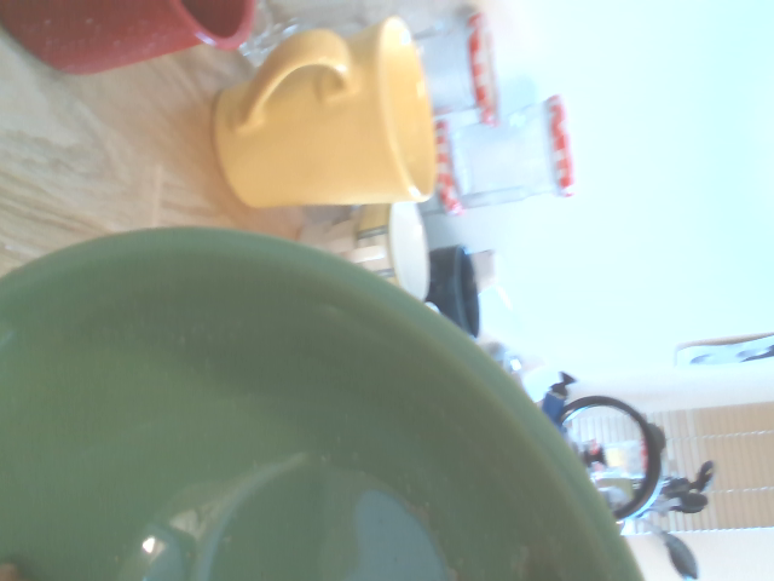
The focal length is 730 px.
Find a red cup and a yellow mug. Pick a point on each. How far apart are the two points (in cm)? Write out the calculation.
Red cup: pixel (133, 30), depth ≈ 28.4 cm
Yellow mug: pixel (328, 116), depth ≈ 38.9 cm
Offset in the image plane ≈ 6.6 cm
Depth offset = 38.9 - 28.4 = 10.5 cm
Total distance = √(offset in the image plane² + depth offset²) = √(6.6² + 10.5²) = 12.4 cm
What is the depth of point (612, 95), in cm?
69.5
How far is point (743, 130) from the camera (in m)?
0.71
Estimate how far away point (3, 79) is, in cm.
28.6
